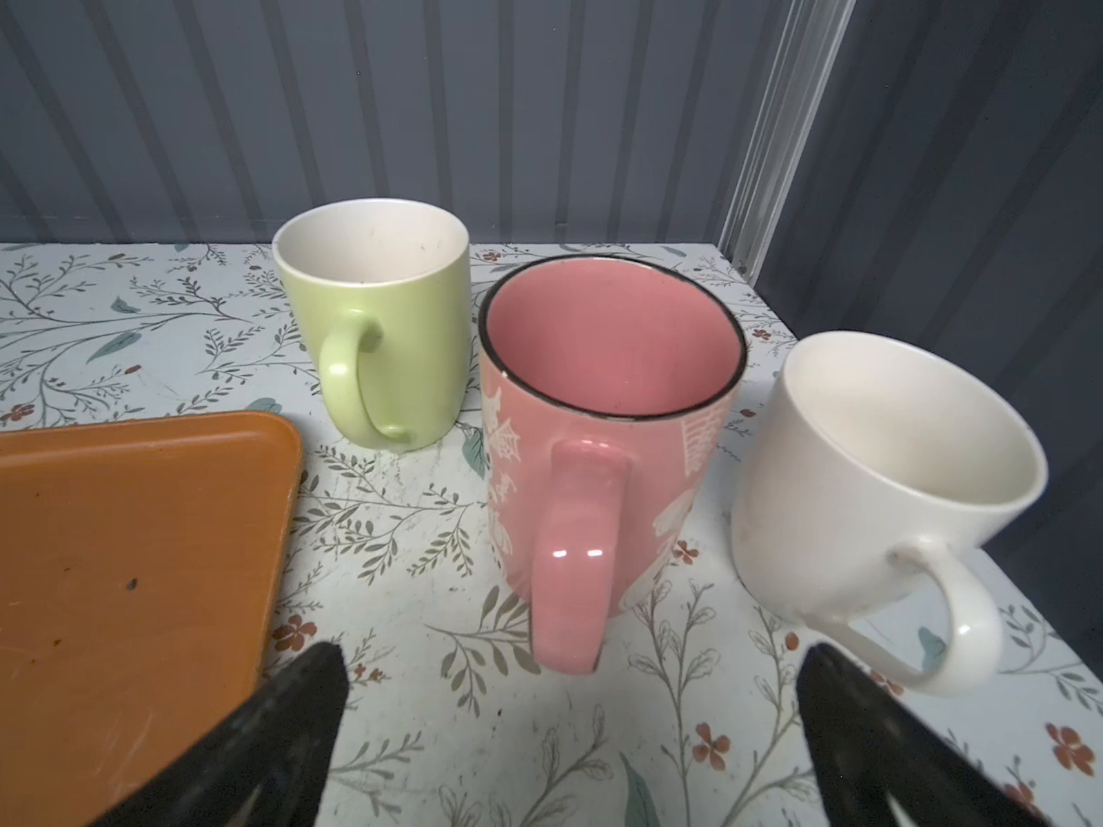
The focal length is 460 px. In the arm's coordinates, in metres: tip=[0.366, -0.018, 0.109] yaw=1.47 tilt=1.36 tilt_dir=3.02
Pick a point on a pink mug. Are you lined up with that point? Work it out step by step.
Pink mug: at (603, 429)
Going straight down, the gripper lands at: (550, 806)
Offset right in the image ~ 0.003 m
Offset up in the image ~ 0.048 m
Image right, in the arm's axes = (cos(yaw), sin(yaw)) = (cos(1.47), sin(1.47)) = (0.101, 0.995)
Image up, in the arm's axes = (-sin(yaw), cos(yaw)) = (-0.995, 0.101)
Move = offset right * image right + offset up * image up = 0.003 * (0.101, 0.995) + 0.048 * (-0.995, 0.101) = (-0.047, 0.008) m
Goal = tip + move = (0.366, -0.018) + (-0.047, 0.008) = (0.319, -0.010) m
Length of the move = sqrt((-0.047)**2 + 0.008**2) = 0.048 m
Lined up (within 0.02 m)? 0.048 >= 0.02, so no
